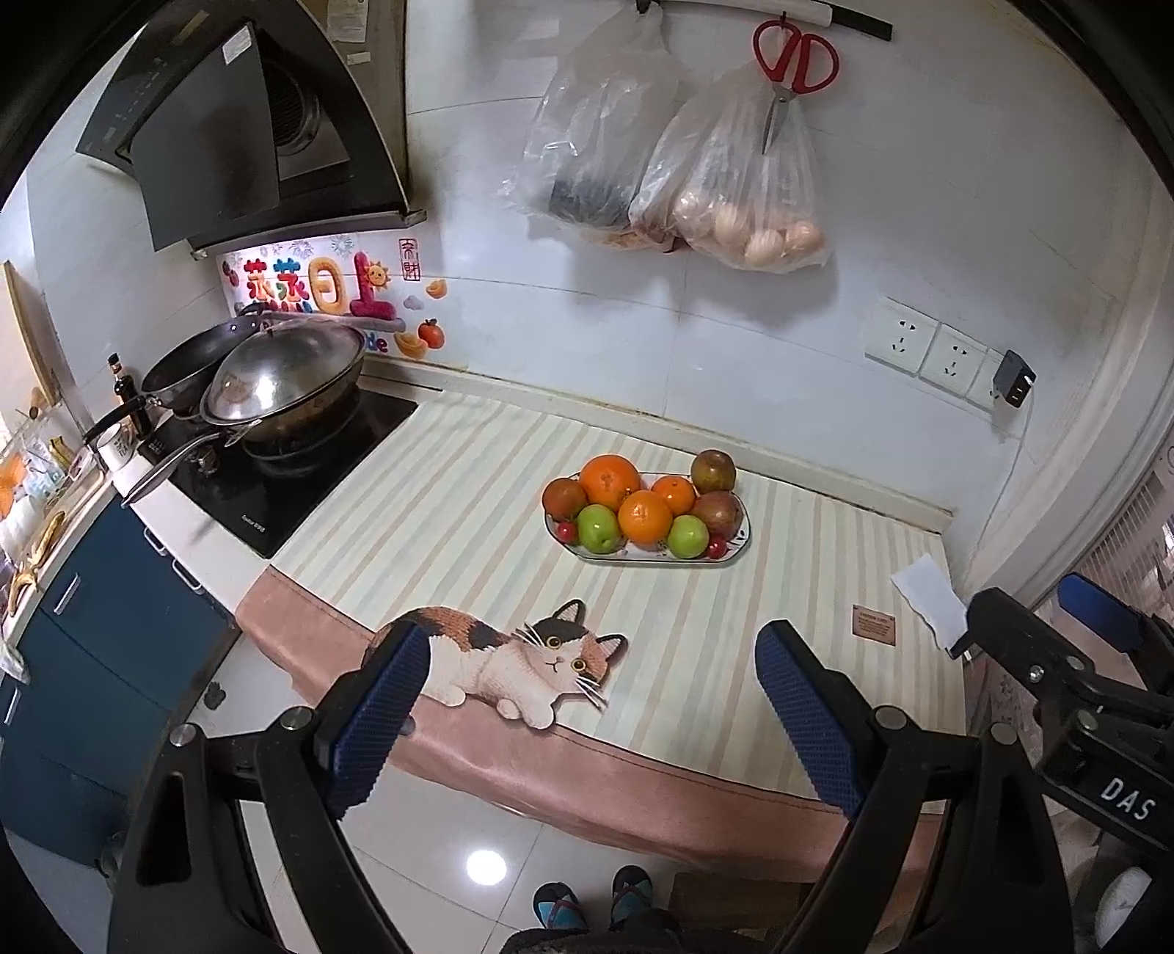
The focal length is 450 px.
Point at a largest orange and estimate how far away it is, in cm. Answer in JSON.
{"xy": [610, 481], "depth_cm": 56.3}
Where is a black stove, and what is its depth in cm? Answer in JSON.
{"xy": [279, 483], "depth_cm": 62.7}
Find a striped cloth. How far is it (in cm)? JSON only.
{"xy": [704, 660], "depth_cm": 47.3}
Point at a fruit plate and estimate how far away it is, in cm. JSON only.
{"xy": [742, 539], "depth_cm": 56.9}
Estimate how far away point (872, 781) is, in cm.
5.7
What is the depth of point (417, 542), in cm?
57.0
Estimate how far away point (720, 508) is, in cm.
55.1
